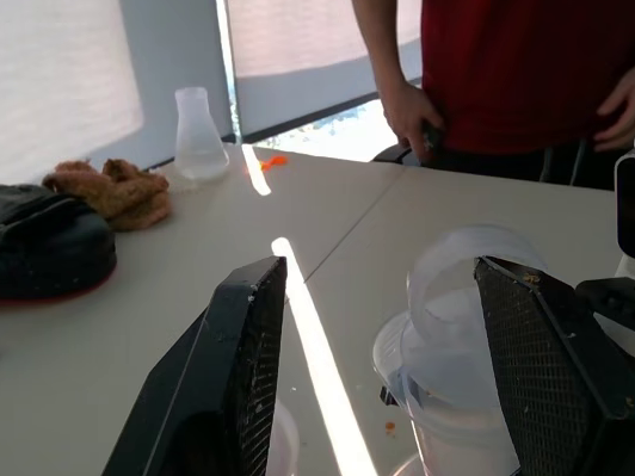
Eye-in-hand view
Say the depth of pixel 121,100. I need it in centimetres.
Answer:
Relative to the camera, pixel 121,100 sits at a depth of 94.2 centimetres.
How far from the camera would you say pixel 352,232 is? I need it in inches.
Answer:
From the viewpoint of this photo, pixel 352,232 is 22.8 inches away.
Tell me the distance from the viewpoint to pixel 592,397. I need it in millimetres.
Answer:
The distance from the camera to pixel 592,397 is 59 millimetres.
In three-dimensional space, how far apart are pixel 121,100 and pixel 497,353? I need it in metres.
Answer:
The estimated distance from pixel 497,353 to pixel 121,100 is 0.992 metres.
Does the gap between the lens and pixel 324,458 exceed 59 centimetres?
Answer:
no
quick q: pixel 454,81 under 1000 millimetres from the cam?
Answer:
yes
